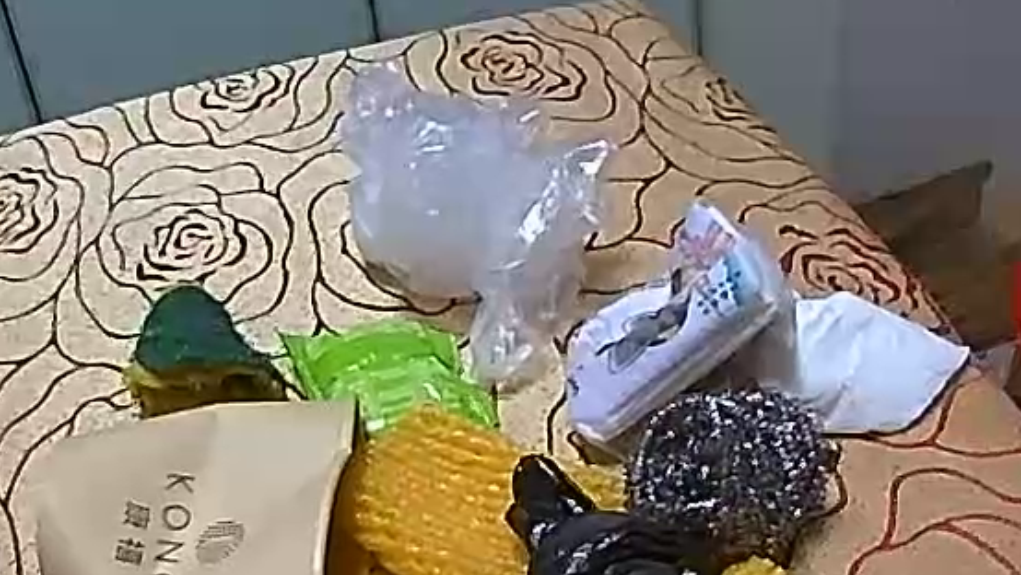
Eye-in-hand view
(1) Which way does the steel scourer at (732, 456) travel if it's shoved inward, toward the photo's middle, right or left? Answer in JSON.
Solution: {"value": "left"}
(2) With the camera turning rightward, would whatever is at the centre of the current view leave the shot later or earlier than the beige paper cup at (194, 526)? Answer in JSON.
Solution: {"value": "later"}
(3) If a scanner swept across the photo starting from its right edge, which would it reach first, the beige paper cup at (194, 526) or the steel scourer at (732, 456)? Answer in JSON.
Solution: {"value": "the steel scourer"}
